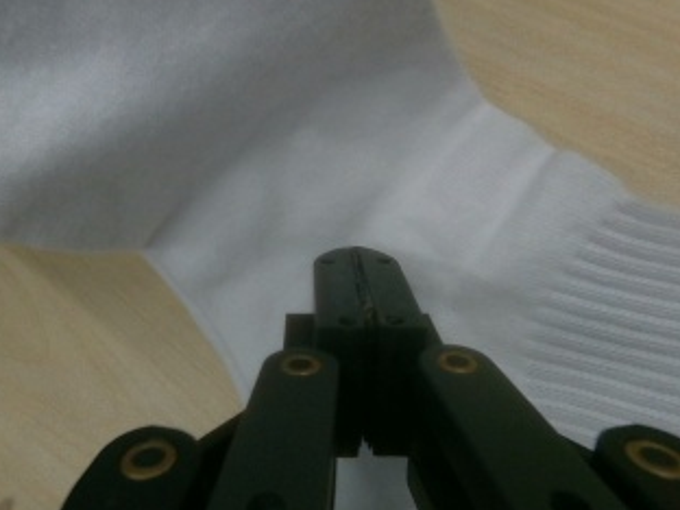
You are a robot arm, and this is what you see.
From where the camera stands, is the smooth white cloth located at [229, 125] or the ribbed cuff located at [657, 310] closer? the ribbed cuff
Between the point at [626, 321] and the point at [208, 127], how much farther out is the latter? 0.9 inches
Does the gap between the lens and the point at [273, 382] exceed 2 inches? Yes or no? yes
